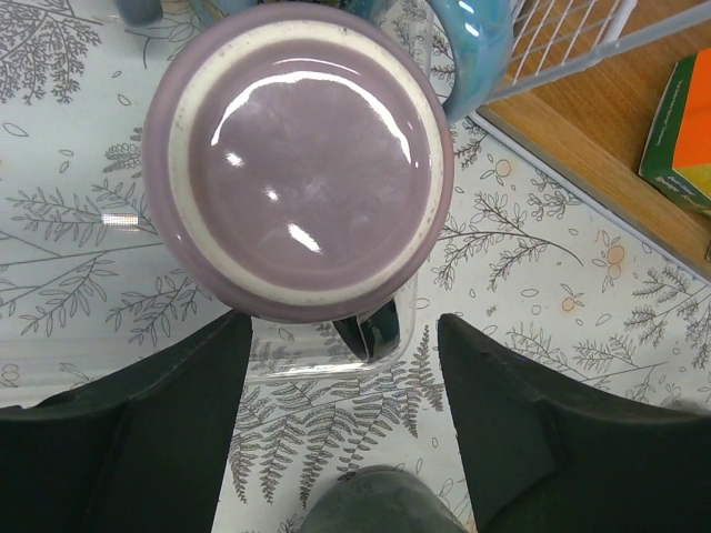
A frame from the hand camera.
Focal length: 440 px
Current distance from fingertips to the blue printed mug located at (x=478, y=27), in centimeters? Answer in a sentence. Distance from the claw tips to the blue printed mug located at (x=478, y=27) is estimated at 9.5cm.
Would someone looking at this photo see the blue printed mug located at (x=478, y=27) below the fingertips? No.
